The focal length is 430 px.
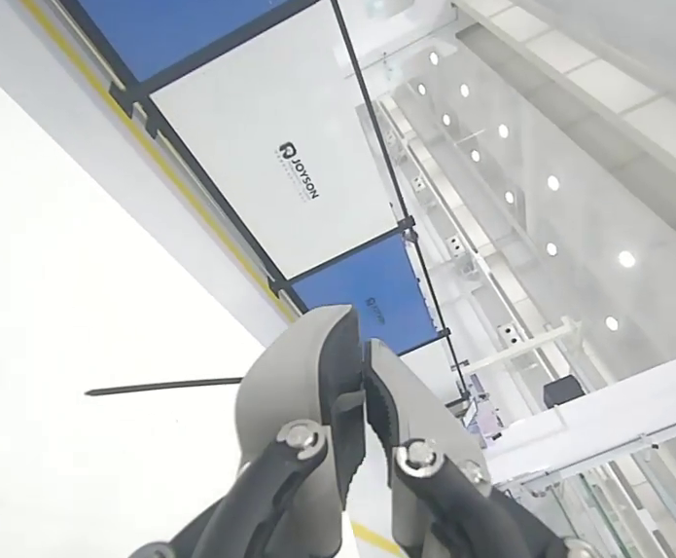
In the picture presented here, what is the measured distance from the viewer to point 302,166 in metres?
1.774

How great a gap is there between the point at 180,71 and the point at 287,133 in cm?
40.3

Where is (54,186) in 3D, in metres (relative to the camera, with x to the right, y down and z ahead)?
(-0.212, -0.067, 0.340)

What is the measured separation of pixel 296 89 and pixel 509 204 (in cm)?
422.8

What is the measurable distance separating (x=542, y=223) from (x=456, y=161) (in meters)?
1.509

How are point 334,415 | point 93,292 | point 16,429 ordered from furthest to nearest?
point 93,292 → point 16,429 → point 334,415

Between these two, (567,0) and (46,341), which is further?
(567,0)

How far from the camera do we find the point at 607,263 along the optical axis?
396.5 cm

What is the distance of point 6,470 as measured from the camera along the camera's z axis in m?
0.218

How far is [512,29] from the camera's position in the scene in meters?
4.029

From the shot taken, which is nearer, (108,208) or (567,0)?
(108,208)

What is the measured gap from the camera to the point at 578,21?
363.2 cm

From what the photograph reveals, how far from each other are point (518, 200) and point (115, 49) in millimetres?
4594

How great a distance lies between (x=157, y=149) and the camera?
5.933 feet

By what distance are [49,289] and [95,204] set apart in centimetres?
11.1

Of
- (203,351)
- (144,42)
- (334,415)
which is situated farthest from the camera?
(144,42)

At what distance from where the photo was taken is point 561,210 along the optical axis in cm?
437.5

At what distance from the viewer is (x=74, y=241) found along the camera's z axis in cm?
33.7

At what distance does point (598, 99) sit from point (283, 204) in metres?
2.764

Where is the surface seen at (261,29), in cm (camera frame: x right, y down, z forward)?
(-23.1, -75.3, 141.0)

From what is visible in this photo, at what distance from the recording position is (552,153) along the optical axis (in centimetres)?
426.1

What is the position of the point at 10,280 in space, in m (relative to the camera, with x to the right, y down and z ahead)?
(-0.197, 0.003, 0.268)

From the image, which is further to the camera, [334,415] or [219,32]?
[219,32]
